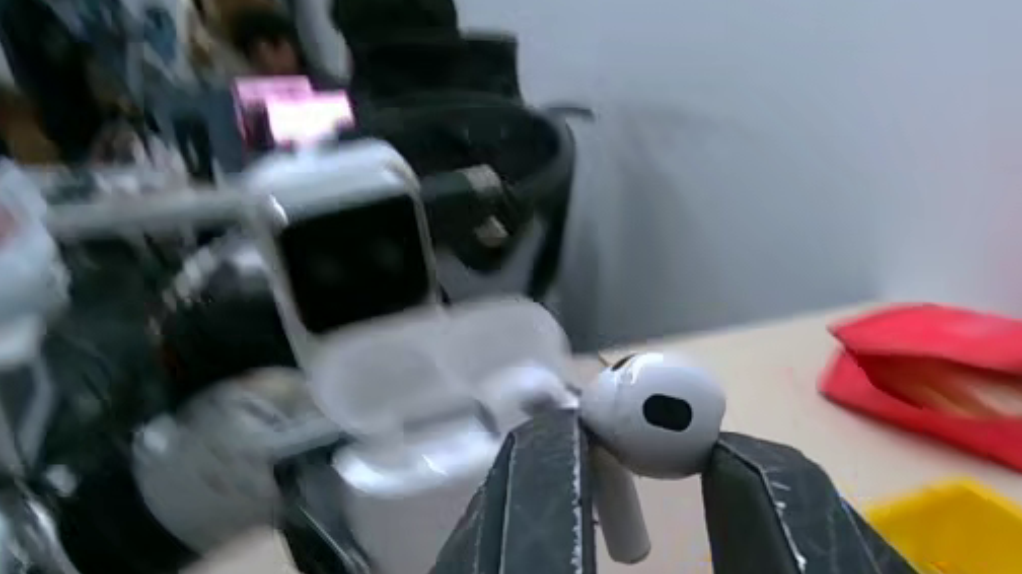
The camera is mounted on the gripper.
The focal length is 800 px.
The estimated distance from the tiny white earbud at column 653, row 408 to the yellow bin at column 974, row 530 is 16 in.
Along the camera's viewing axis, the tiny white earbud at column 653, row 408 is 4 in out.
The range from the camera to the yellow bin at column 974, row 530 is 17 in.
